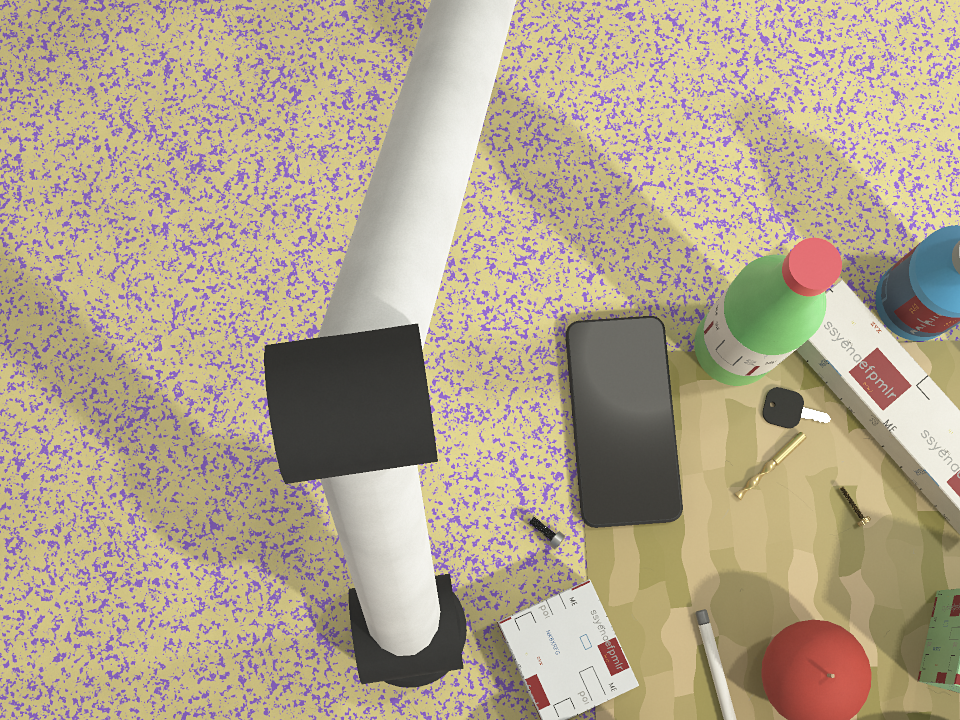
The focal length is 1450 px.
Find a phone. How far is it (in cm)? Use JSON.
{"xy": [623, 422], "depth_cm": 102.1}
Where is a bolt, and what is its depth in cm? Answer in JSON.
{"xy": [547, 533], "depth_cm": 100.6}
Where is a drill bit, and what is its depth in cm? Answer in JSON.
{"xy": [773, 463], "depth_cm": 102.1}
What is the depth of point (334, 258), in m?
1.049
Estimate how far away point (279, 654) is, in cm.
99.6
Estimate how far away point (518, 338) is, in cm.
104.1
